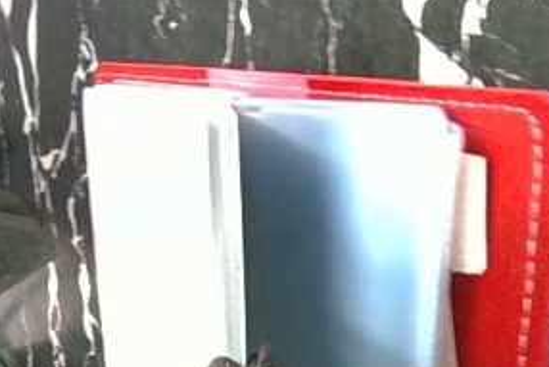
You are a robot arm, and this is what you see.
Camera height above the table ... 4.1 inches
